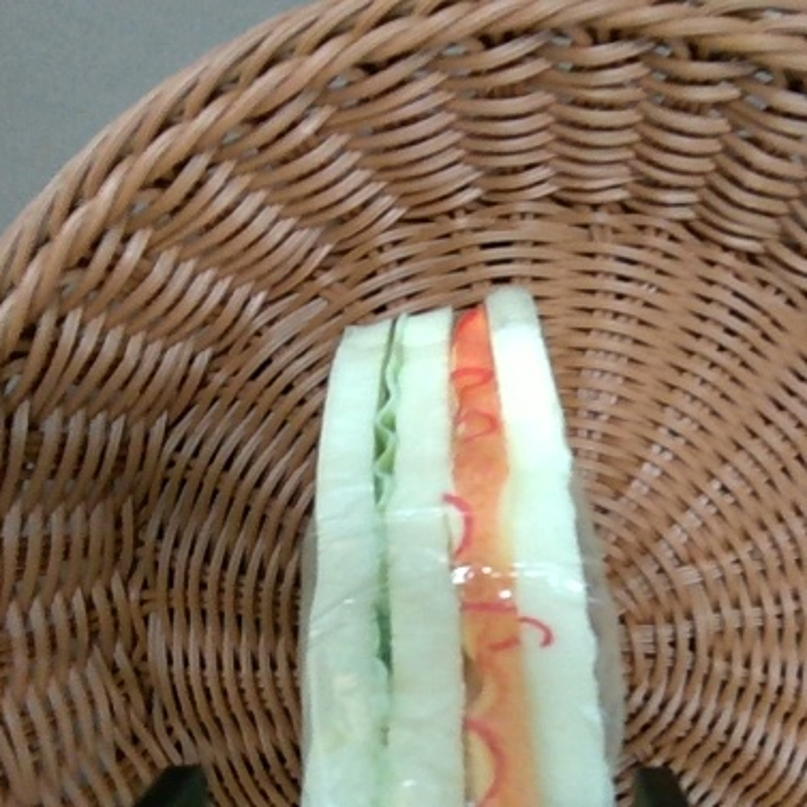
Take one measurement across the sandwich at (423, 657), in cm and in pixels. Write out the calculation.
Real size ~ 5.6 cm
Edge pixels: (305, 657), (617, 657)
Apparent size = 617 - 305 = 312 px
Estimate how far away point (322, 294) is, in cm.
21.0
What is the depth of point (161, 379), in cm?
20.4
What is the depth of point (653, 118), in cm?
17.9
